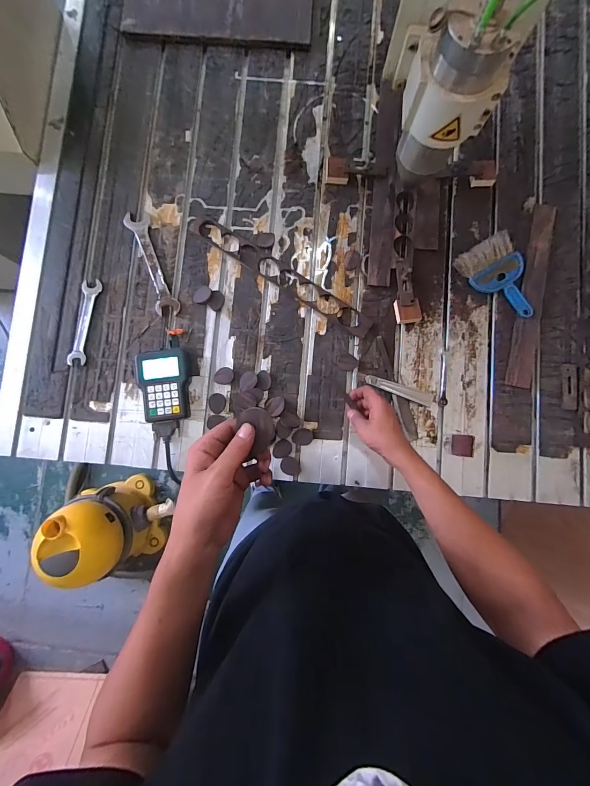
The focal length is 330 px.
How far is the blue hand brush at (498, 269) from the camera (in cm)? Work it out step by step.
Edge pixels: (480, 242), (528, 318)
True span parallel to the image plane ≈ 19.7 cm
Apparent span = √((528 - 480)² + (318 - 242)²) = 90 px
Distance from the camera = focal length · true span / apparent span = 330 · 19.7 / 90 = 72.2 cm
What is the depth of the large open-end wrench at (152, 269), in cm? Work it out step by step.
Edge pixels: (136, 220), (173, 316)
True span parallel to the image plane ≈ 22.7 cm
Apparent span = √((173 - 136)² + (316 - 220)²) = 103 px
Distance from the camera = focal length · true span / apparent span = 330 · 22.7 / 103 = 72.7 cm
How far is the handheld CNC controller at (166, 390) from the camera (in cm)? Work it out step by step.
Edge pixels: (163, 349), (162, 422)
True span parallel to the image plane ≈ 15.4 cm
Apparent span = √((163 - 162)² + (422 - 349)²) = 73 px
Distance from the camera = focal length · true span / apparent span = 330 · 15.4 / 73 = 69.6 cm
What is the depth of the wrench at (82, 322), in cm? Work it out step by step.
Edge pixels: (95, 280), (77, 365)
True span parallel to the image plane ≈ 18.9 cm
Apparent span = √((95 - 77)² + (365 - 280)²) = 87 px
Distance from the camera = focal length · true span / apparent span = 330 · 18.9 / 87 = 71.7 cm
